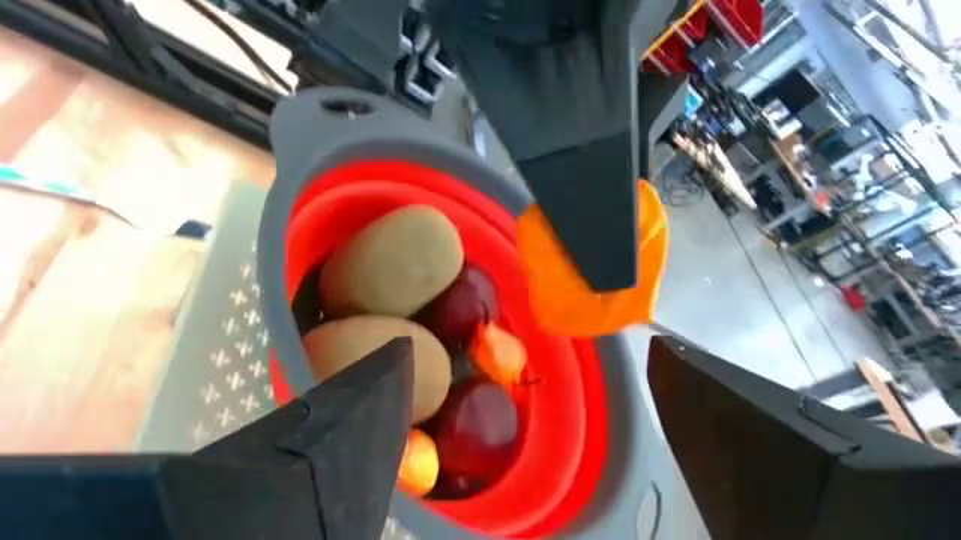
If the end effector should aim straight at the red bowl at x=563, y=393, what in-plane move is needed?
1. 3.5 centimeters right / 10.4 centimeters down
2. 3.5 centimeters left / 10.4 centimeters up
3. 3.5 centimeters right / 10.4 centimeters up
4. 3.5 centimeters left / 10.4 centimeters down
1. 3.5 centimeters right / 10.4 centimeters down
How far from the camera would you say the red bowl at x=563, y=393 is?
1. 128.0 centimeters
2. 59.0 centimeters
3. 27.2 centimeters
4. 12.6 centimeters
3. 27.2 centimeters
